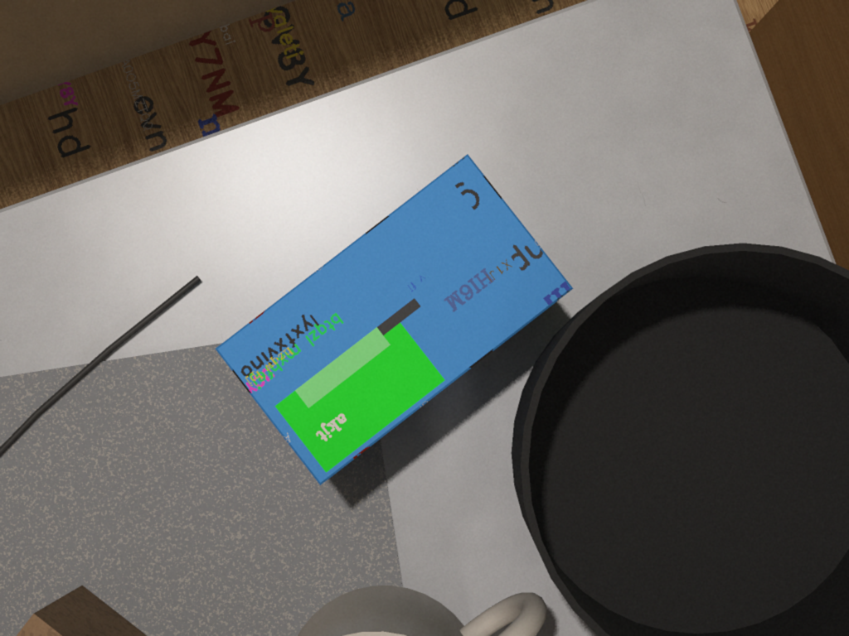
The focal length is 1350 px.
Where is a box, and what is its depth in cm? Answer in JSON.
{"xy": [394, 319], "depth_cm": 53.5}
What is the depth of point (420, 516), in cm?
60.5
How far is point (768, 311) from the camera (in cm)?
60.6
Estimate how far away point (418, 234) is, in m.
0.54
